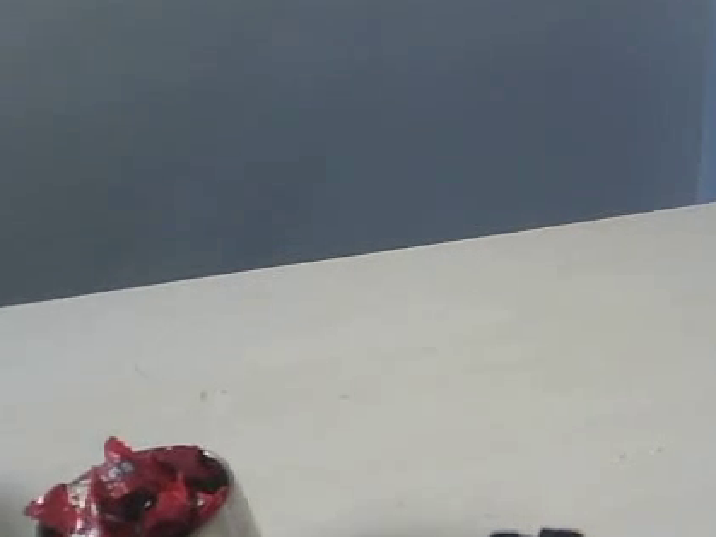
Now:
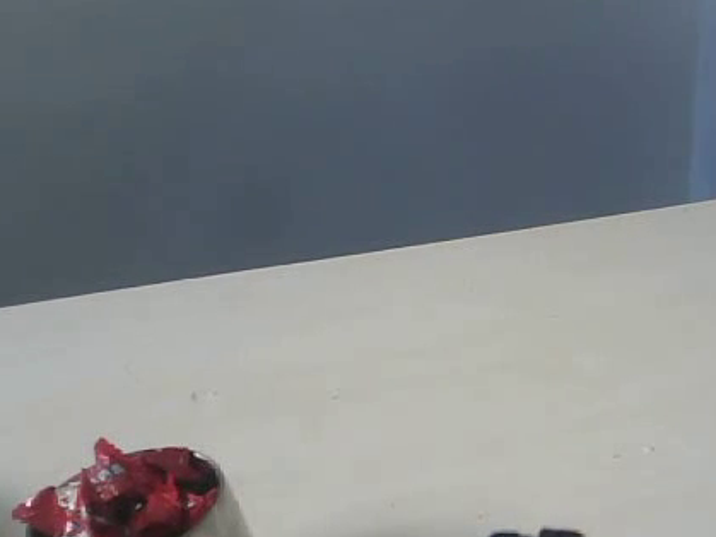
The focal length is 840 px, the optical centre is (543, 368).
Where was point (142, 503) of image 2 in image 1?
[152, 501]
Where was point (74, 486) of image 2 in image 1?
[84, 484]
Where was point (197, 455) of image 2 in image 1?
[207, 454]
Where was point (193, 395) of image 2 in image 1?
[202, 394]
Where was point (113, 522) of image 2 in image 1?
[123, 520]
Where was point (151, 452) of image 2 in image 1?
[161, 450]
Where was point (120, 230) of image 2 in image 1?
[128, 228]
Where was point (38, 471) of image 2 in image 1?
[43, 469]
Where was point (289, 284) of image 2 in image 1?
[297, 284]
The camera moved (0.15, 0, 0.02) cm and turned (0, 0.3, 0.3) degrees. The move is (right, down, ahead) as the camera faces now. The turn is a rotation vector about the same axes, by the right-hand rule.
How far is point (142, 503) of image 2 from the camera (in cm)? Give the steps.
Same point in image 1: (152, 501)
Lens distortion: small
Without the rotation = (152, 501) rotated by (0, -0.3, -0.3) degrees = (147, 503)
Shift in x = 147 − 142 = 5 px, too small to triangulate
Depth ≈ 30.8 cm
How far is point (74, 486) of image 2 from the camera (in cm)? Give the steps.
Same point in image 1: (84, 484)
Lens distortion: small
Without the rotation = (84, 484) rotated by (0, -0.3, -0.3) degrees = (79, 487)
Shift in x = 79 − 74 = 5 px, too small to triangulate
Depth ≈ 30.5 cm
